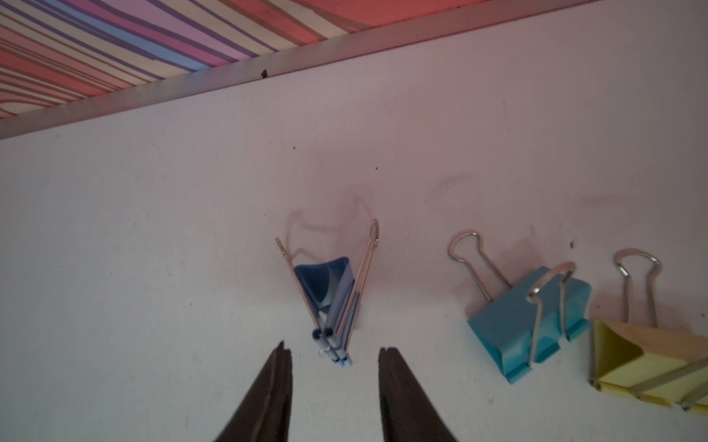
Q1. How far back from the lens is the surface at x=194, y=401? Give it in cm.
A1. 14.5 cm

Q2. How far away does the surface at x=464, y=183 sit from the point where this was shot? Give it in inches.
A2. 6.3 in

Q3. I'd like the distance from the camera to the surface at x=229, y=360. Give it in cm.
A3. 14.8 cm

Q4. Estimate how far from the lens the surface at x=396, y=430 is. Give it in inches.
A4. 2.4 in

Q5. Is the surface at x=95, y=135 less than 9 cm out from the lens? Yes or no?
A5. no

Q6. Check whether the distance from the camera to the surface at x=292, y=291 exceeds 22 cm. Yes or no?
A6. no

